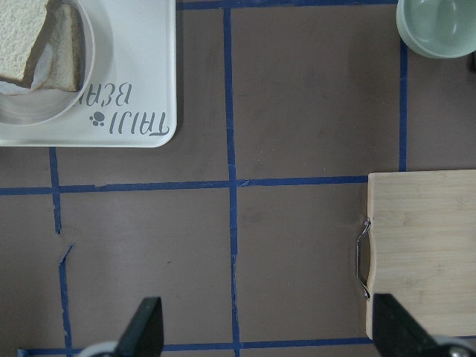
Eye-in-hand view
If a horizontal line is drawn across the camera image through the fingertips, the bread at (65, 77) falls above it.
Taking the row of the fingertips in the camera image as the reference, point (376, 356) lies below it.
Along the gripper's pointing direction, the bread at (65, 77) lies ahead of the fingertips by 11.7 in.
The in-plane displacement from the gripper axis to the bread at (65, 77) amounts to 9.3 in left and 6.3 in up.
